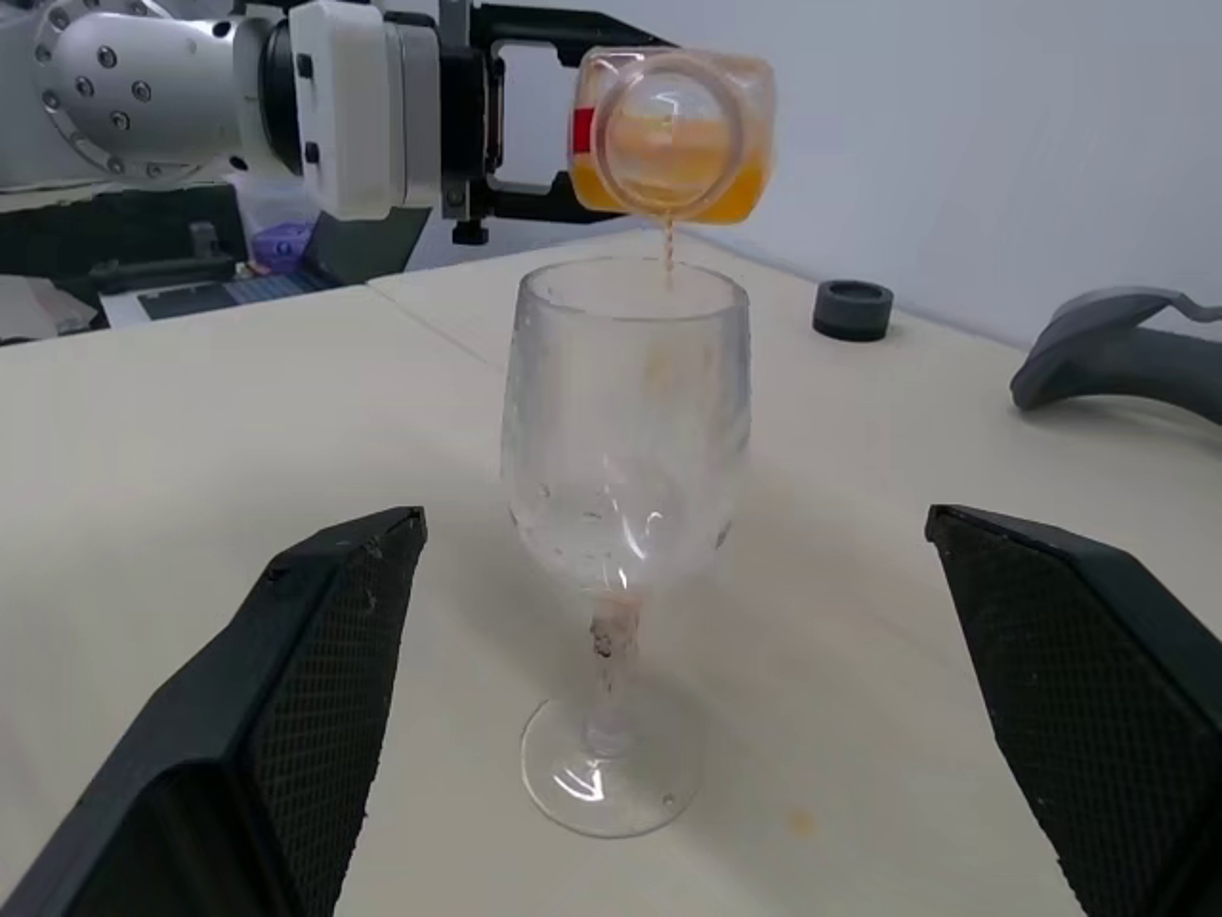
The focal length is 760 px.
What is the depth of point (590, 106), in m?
0.203
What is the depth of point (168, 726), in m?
0.058
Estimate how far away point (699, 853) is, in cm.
24.6
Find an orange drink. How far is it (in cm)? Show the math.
Pixel: (716, 176)
Endpoints: (569, 136), (772, 136)
Apparent span = 772 − 569 = 203 px
Physical span ≈ 5.7 cm
Distance from the camera = focal length × physical span / apparent span = 760 × 5.7 / 203 = 21.3 cm
